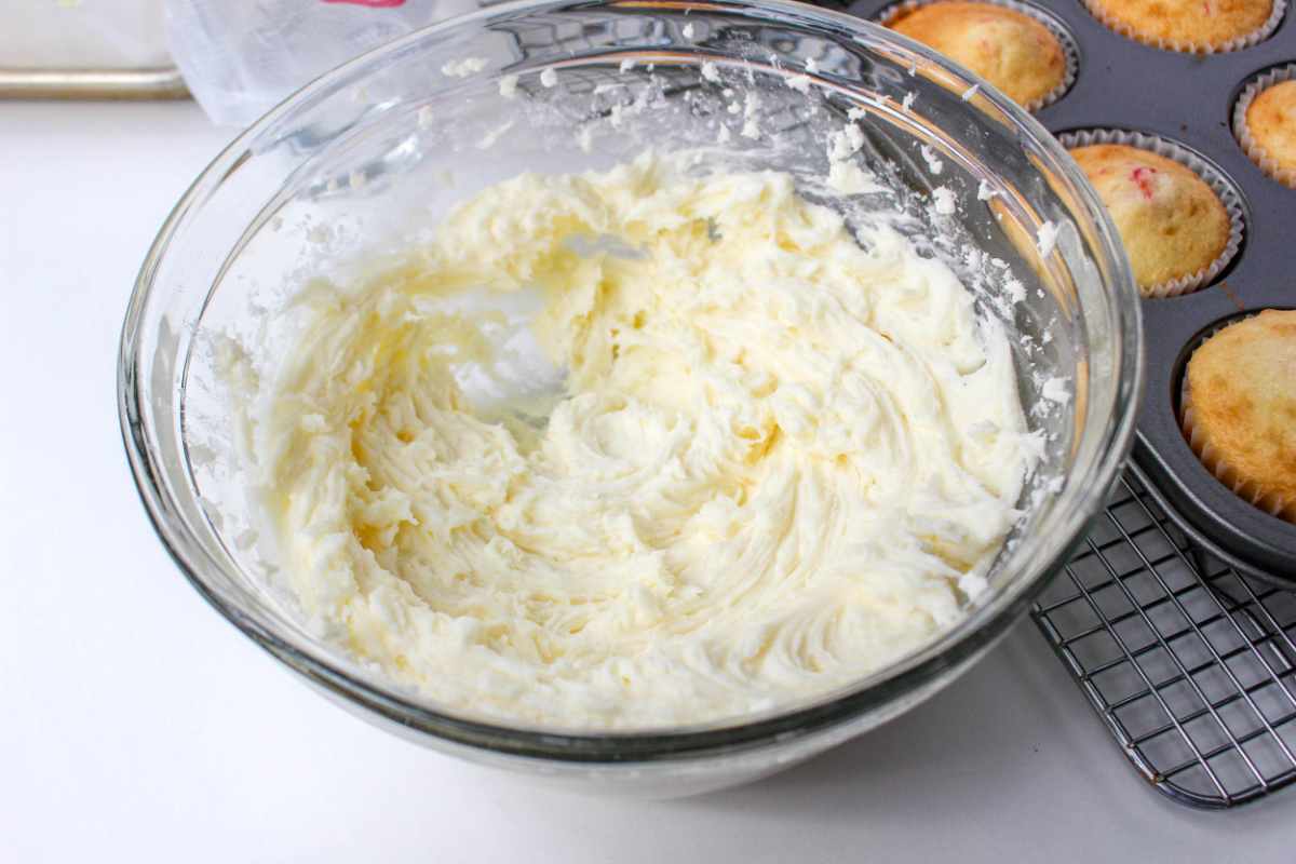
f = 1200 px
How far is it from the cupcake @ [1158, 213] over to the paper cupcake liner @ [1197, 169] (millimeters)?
39 mm
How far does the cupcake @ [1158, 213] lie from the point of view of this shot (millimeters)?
420 mm
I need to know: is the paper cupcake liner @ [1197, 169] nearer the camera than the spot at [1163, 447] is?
no
